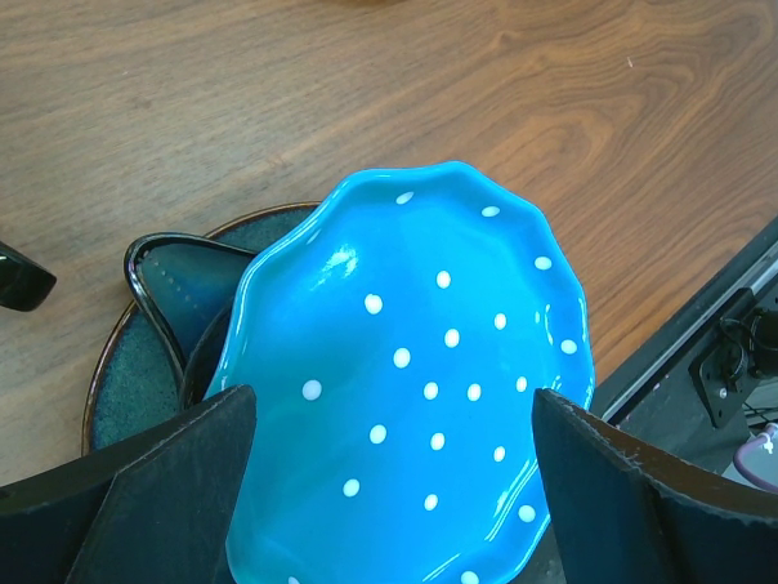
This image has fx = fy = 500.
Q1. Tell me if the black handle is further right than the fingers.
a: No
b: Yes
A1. a

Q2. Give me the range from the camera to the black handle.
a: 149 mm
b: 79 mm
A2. a

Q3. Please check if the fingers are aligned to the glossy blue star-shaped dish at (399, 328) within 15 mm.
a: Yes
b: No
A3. b

